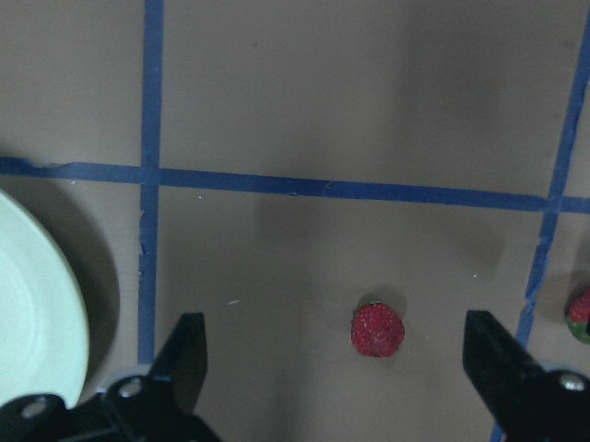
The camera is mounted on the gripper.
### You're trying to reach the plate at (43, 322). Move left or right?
Left.

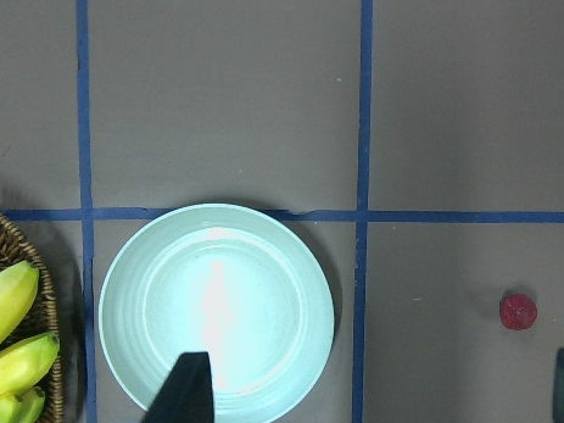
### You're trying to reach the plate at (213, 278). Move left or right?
Left.

